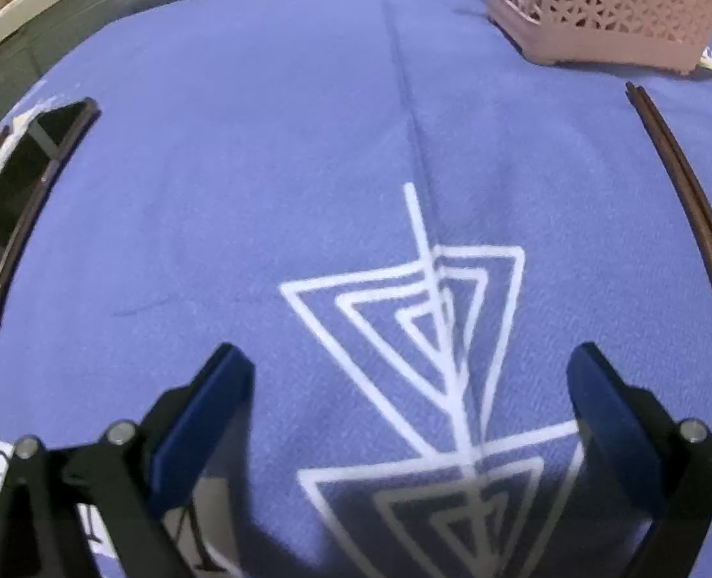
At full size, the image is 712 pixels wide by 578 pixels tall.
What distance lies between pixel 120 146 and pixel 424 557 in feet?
0.76

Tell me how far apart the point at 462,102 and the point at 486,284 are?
98 millimetres

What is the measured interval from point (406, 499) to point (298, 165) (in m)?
0.13

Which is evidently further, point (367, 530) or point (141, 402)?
point (141, 402)

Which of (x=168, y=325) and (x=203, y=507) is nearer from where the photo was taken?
(x=203, y=507)

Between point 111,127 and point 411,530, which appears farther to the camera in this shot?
point 111,127

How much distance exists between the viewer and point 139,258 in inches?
5.65

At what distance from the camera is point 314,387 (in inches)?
4.50

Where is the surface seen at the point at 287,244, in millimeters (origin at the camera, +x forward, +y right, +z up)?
(138, -24, 15)

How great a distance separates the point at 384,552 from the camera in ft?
0.30

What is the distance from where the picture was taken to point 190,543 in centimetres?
9.5

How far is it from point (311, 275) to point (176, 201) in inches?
2.93

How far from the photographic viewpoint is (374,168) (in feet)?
0.49

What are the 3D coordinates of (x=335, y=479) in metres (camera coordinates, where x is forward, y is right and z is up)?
(0.102, -0.007, -0.053)

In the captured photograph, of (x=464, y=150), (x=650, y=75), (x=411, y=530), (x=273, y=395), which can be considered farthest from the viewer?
(x=650, y=75)

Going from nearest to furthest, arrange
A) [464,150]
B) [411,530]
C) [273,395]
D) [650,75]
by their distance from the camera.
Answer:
[411,530], [273,395], [464,150], [650,75]

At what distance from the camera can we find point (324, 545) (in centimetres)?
9.3

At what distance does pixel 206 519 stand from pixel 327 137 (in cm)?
15.3

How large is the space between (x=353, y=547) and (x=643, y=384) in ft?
0.33

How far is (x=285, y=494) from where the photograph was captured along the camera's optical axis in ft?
0.33

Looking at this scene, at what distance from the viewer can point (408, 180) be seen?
146 millimetres

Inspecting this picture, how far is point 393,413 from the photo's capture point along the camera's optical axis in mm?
108

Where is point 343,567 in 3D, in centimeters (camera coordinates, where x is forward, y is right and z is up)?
(8.9, -0.6, -7.7)
